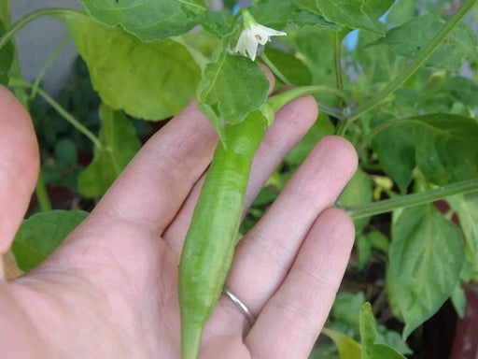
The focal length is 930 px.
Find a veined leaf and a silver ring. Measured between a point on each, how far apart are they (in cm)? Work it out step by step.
Veined leaf: pixel (135, 69), depth ≈ 39.8 cm
Silver ring: pixel (240, 306), depth ≈ 38.8 cm
Difference across the image ≈ 11.0 cm
Depth difference = 39.8 - 38.8 = 1.0 cm
Straight-line distance = sqrt(difference across the image^2 + depth difference^2) = sqrt(11.0^2 + 1.0^2) = 11.0 cm
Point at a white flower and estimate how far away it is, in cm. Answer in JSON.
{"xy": [255, 39], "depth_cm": 32.2}
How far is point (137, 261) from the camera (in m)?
0.37
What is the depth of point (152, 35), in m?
0.33
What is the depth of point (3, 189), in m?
0.32
